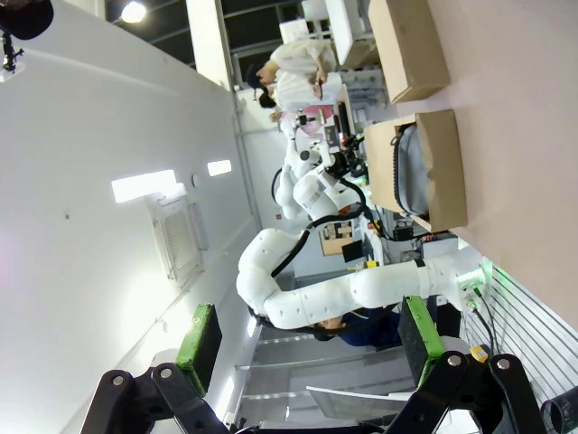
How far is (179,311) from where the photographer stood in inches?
108.31

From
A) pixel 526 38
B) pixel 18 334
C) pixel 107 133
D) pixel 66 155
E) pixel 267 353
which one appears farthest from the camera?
pixel 267 353

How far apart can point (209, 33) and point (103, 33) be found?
392.9 centimetres

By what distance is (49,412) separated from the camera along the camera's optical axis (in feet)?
3.81

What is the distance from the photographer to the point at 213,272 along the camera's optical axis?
368.5cm

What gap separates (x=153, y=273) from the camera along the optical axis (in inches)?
98.56

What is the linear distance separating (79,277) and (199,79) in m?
3.43

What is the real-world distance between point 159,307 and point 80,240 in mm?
994

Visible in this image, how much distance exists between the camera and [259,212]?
611.0 centimetres

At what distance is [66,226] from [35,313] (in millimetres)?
553

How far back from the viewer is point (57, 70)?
1.53 m

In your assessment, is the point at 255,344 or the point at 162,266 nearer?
the point at 162,266

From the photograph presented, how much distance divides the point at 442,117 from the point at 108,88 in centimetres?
242.3

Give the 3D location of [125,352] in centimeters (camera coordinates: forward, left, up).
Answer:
(195.0, 110.8, -87.0)

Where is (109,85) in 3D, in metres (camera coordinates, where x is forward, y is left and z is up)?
(2.135, 1.381, 1.073)

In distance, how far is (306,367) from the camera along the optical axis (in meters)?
4.01

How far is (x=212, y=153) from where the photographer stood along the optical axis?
14.373ft

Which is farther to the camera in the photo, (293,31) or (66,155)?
(293,31)

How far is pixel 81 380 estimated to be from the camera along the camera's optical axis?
58.40 inches

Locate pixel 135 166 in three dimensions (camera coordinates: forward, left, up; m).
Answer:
(2.454, 1.234, 0.466)

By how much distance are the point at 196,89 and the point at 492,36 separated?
4.24 metres

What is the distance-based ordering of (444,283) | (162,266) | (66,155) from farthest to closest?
(162,266)
(66,155)
(444,283)

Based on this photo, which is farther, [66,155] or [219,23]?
[219,23]
